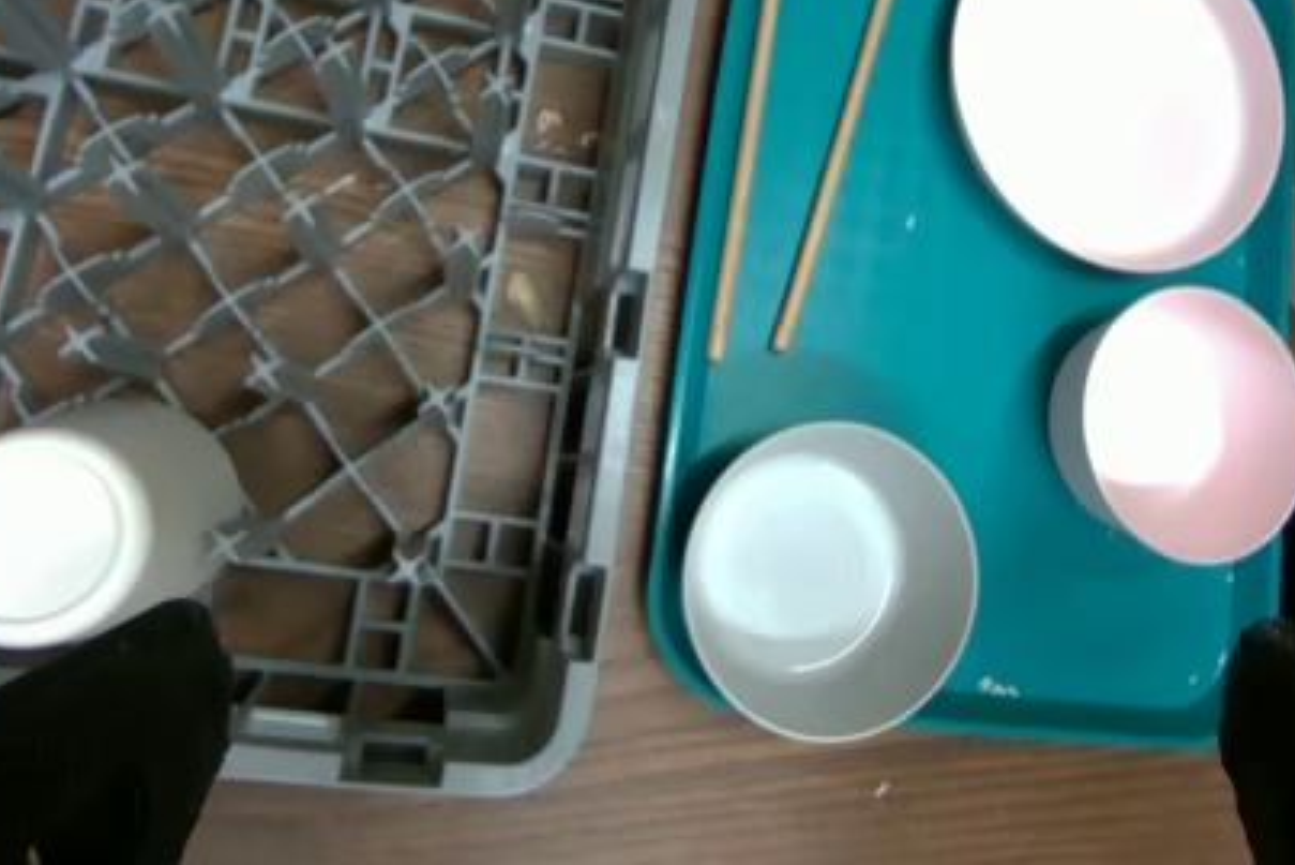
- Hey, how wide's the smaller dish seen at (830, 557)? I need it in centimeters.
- 11.6 cm or so.
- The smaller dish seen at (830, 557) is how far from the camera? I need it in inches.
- The depth is 17.5 in.
